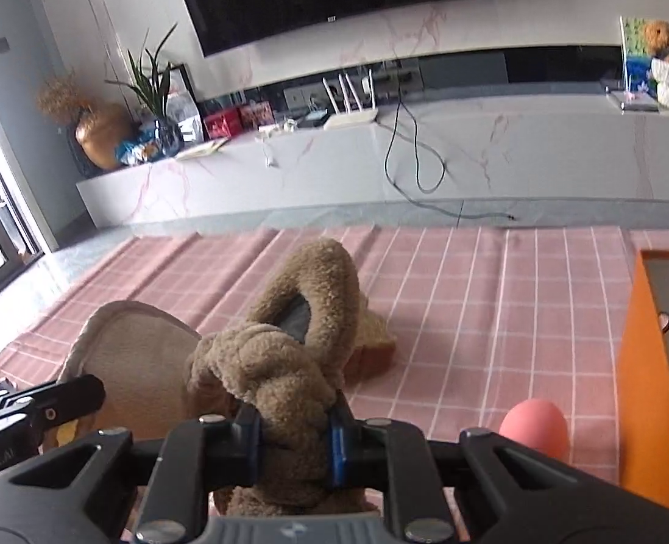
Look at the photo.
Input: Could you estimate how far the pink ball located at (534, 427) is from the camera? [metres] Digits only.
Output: 0.27
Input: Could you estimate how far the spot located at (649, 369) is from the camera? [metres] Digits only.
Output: 0.23
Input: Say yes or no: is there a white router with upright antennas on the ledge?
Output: Yes, there is.
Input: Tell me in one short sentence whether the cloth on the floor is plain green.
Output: No, it is pink with white grid lines.
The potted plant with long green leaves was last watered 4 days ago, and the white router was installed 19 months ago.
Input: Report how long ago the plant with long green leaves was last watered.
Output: 4 days ago
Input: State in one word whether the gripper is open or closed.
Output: Closed
